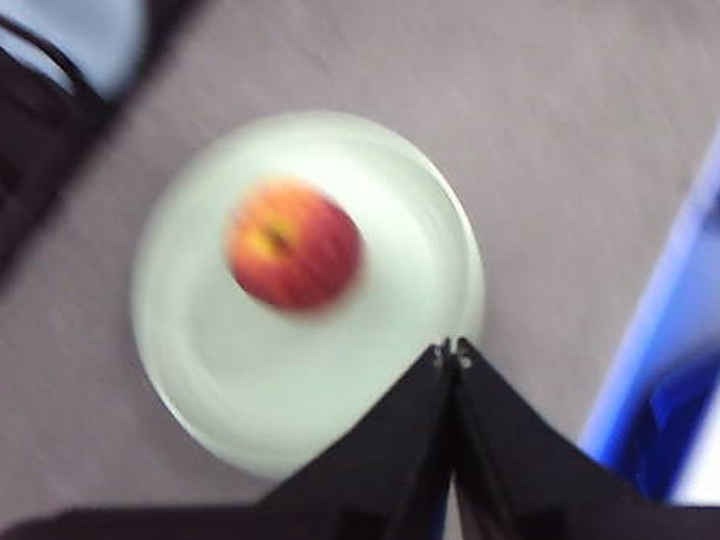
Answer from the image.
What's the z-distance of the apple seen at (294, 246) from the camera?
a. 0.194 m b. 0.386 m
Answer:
b.
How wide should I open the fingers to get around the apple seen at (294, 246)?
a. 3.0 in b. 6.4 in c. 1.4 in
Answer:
a.
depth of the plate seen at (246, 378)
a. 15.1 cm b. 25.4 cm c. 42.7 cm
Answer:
c.
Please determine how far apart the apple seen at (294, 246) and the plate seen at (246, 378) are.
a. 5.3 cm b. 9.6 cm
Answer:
b.
